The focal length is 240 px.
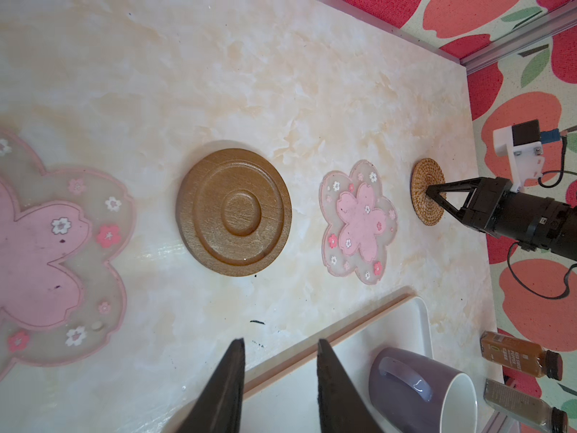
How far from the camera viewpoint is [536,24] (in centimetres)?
48.8

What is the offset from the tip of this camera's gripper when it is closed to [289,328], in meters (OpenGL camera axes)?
(0.004, -0.061, -0.159)

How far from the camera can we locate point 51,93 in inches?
6.14

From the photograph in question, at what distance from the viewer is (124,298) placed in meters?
0.17

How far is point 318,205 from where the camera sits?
286mm

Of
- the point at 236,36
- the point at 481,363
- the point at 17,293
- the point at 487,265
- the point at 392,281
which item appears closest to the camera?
the point at 17,293

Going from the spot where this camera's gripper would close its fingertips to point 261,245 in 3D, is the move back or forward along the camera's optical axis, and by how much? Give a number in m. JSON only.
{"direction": "forward", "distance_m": 0.135}

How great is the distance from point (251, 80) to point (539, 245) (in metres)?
0.35

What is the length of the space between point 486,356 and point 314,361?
0.47 meters

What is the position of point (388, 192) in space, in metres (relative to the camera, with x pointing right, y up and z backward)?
(0.149, 0.034, -0.366)

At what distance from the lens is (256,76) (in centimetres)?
24.7

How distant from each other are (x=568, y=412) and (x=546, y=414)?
0.20 metres

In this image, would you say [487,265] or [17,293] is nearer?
[17,293]

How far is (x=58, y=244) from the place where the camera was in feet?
0.51

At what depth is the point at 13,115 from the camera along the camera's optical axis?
0.14 metres

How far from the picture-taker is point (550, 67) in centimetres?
50.4

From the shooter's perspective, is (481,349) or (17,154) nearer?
(17,154)

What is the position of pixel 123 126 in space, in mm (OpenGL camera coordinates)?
(-126, 64, -178)

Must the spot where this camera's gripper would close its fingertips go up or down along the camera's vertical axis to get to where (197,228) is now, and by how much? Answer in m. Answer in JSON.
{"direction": "up", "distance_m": 0.040}

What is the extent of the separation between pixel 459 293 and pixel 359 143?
0.36 meters

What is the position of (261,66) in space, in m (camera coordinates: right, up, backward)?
(-0.029, 0.148, -0.251)

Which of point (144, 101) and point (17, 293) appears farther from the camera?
point (144, 101)

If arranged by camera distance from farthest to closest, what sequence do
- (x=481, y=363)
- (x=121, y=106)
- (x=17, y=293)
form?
(x=481, y=363) > (x=121, y=106) > (x=17, y=293)

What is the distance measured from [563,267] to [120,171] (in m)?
0.80

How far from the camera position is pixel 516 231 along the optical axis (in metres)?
0.29

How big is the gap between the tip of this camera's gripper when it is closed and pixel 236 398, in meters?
0.02

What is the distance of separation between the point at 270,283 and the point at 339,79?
25.6 cm
